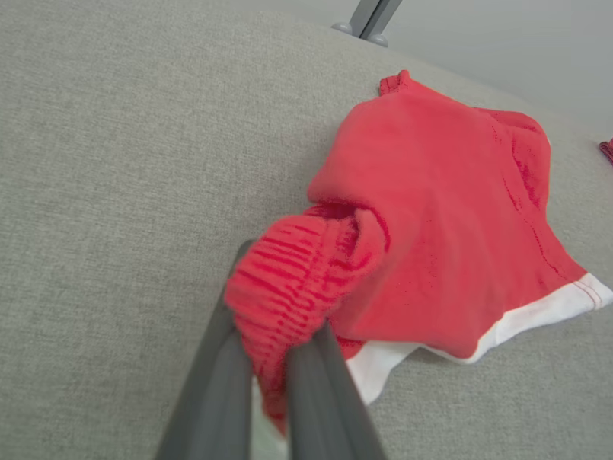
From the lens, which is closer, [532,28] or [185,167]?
[185,167]

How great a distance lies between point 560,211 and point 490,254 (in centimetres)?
14.9

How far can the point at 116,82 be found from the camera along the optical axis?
217 millimetres

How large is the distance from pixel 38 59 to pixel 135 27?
7.4cm

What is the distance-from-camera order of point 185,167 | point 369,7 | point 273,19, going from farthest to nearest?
point 369,7, point 273,19, point 185,167

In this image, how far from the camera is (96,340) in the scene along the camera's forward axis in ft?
0.486

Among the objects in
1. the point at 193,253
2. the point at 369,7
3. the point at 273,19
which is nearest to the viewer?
the point at 193,253

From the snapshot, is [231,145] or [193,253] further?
[231,145]

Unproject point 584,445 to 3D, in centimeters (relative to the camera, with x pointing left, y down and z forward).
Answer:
(-15.9, 12.4, 22.0)

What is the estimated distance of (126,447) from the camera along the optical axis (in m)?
0.138

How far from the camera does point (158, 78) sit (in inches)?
9.12

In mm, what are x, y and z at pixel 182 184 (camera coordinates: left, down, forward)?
(67, -25, 197)

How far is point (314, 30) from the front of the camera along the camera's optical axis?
1.167ft

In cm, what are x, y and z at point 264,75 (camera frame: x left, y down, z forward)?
(3.1, -11.5, 27.2)

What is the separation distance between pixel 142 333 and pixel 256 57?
0.220 metres

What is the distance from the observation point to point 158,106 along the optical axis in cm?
21.9

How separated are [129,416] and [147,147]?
13.5cm

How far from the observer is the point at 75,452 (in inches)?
5.16

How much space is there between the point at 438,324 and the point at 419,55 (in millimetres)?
645

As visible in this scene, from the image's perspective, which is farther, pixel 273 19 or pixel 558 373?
pixel 273 19

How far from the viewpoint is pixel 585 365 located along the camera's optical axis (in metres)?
0.246

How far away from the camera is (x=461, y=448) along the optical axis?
190 mm

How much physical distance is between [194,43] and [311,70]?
9.3cm
